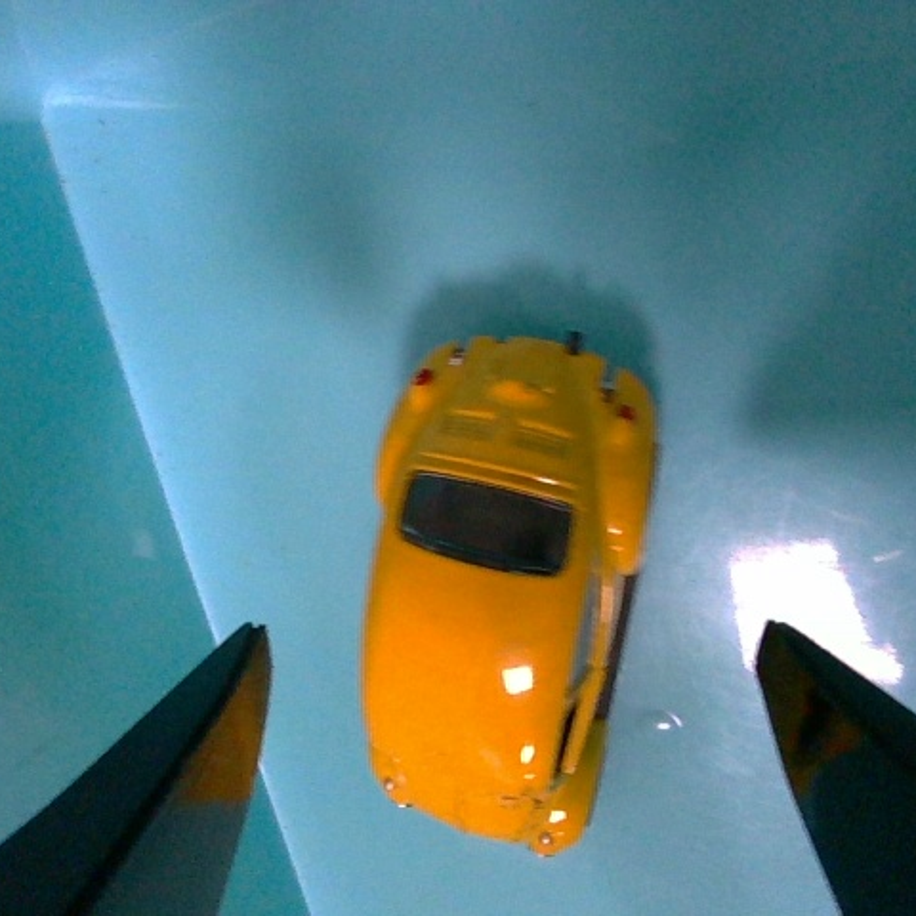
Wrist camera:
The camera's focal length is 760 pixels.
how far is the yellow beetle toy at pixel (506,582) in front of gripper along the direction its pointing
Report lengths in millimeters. 12
